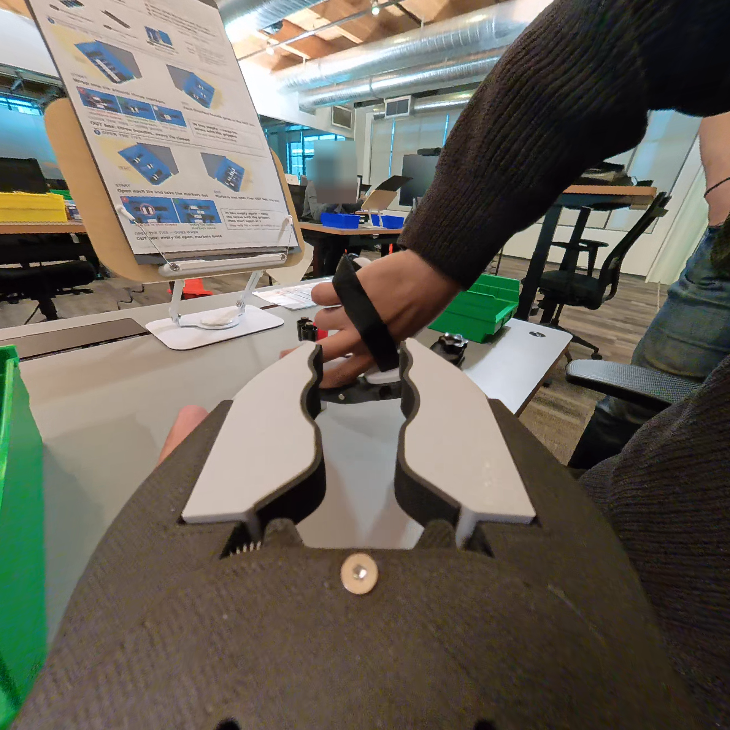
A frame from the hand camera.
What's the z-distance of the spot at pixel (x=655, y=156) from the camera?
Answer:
The spot at pixel (x=655, y=156) is at a depth of 4940 mm.
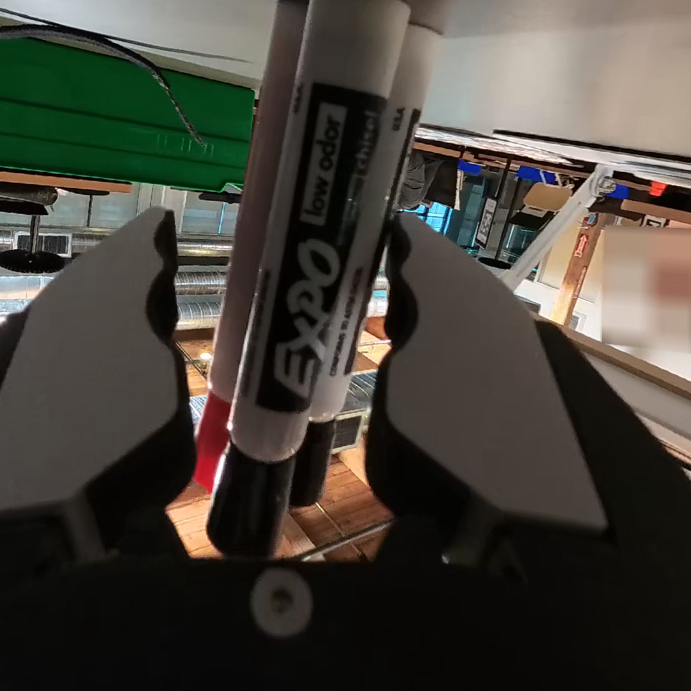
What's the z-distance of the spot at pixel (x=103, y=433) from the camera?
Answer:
The spot at pixel (x=103, y=433) is at a depth of 71 mm.
